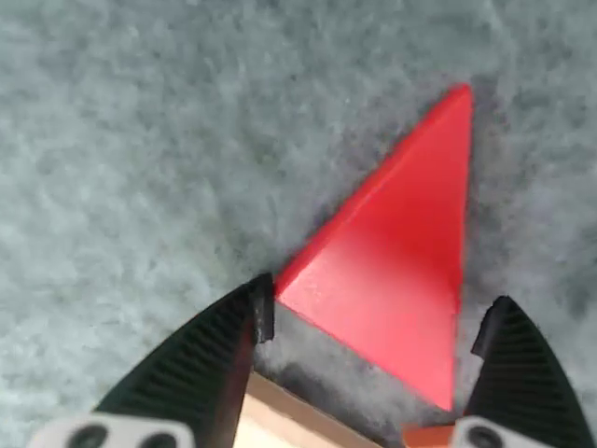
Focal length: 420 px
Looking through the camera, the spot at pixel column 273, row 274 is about 117mm away.
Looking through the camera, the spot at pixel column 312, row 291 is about 109mm away.
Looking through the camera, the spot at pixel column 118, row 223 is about 113mm away.
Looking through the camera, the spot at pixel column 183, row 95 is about 98mm away.
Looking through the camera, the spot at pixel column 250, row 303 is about 107mm away.
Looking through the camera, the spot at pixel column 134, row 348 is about 131mm away.
